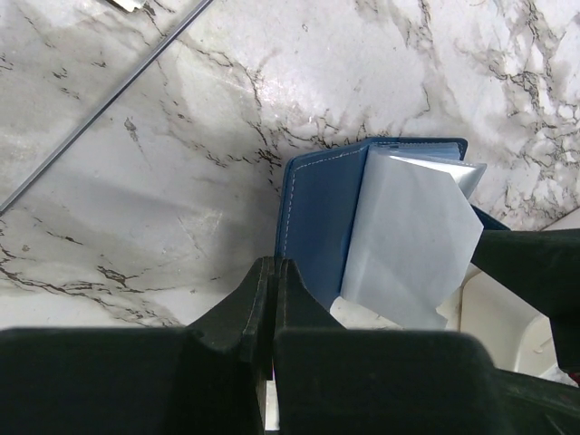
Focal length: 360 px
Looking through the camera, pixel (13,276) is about 145 mm away.
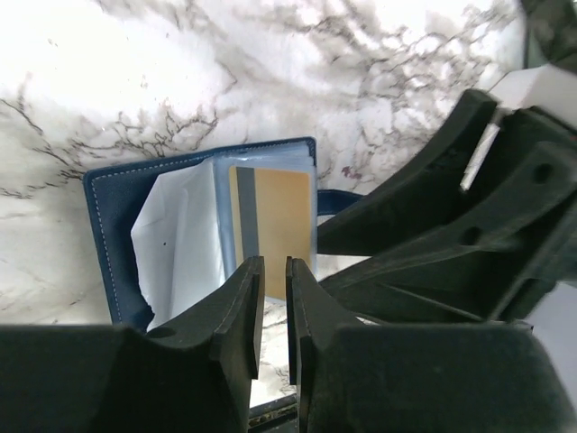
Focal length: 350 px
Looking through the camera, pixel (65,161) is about 172 mm away.
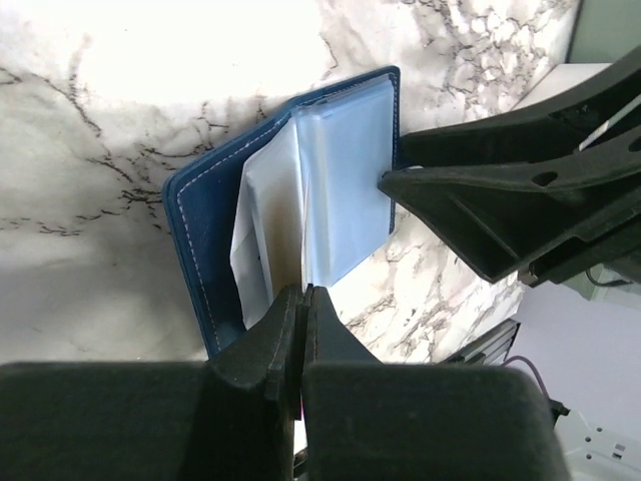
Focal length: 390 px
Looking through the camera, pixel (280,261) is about 154 mm away.
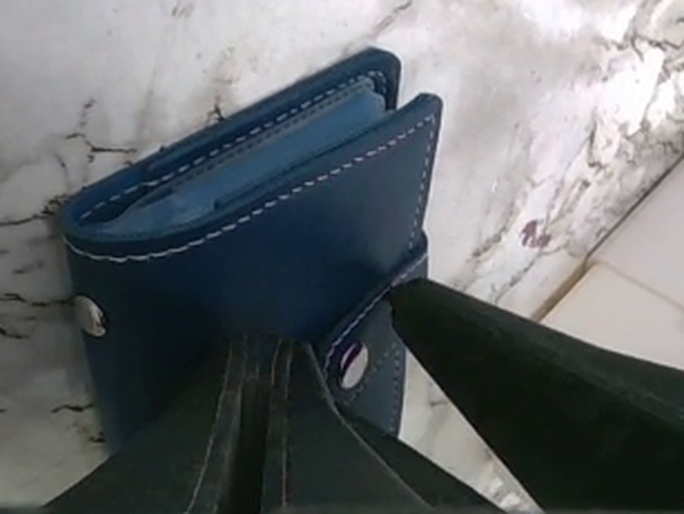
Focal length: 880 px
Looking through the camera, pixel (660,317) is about 298 mm away.
